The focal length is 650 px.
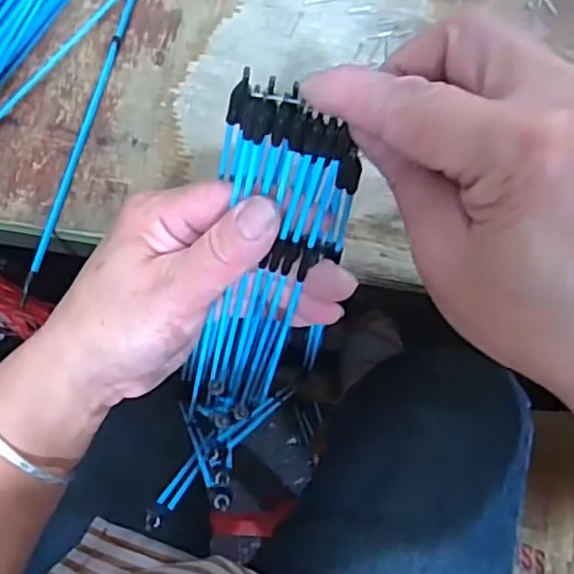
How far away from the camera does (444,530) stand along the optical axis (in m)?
0.41

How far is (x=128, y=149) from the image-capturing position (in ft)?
1.10

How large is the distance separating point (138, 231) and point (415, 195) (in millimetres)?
107

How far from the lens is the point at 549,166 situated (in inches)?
6.54

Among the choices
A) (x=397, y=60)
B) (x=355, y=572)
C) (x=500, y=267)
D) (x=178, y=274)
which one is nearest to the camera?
(x=500, y=267)

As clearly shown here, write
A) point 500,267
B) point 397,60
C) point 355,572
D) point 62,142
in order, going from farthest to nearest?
point 355,572 > point 62,142 > point 397,60 > point 500,267

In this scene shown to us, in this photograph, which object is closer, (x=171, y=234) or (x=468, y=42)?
(x=468, y=42)

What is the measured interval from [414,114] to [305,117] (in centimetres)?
4.4

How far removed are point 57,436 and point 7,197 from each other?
0.435 ft

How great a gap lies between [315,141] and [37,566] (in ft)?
1.11

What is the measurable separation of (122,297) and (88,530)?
0.765 feet

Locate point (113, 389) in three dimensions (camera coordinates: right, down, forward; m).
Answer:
(-0.074, 0.044, 0.267)

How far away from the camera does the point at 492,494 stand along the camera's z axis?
0.44m

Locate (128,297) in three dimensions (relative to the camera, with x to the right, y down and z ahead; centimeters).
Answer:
(-6.1, 0.4, 24.4)

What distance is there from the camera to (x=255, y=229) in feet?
0.79

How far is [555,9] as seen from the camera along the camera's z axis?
37.6cm

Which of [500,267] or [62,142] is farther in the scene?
[62,142]

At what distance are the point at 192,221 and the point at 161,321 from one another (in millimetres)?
41

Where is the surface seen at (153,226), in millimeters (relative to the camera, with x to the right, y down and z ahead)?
(-53, -23, 251)

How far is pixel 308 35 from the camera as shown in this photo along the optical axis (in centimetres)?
35.8

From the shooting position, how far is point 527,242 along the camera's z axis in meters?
0.17

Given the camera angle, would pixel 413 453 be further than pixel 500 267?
Yes

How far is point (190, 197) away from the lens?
0.830 feet
